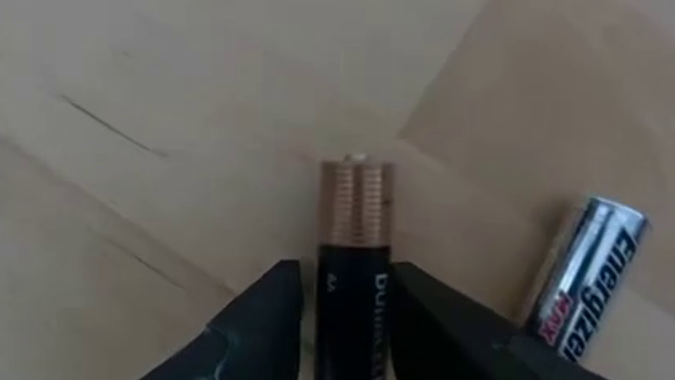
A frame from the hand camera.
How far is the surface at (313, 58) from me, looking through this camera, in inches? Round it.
About 4 inches.
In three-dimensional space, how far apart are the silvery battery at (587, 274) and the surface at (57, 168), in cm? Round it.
About 10 centimetres.
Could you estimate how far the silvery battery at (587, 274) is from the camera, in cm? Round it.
About 10 centimetres.
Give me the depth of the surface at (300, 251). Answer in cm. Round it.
About 11 centimetres.
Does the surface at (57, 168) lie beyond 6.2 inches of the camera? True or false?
False.
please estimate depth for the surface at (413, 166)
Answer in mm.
About 106 millimetres.
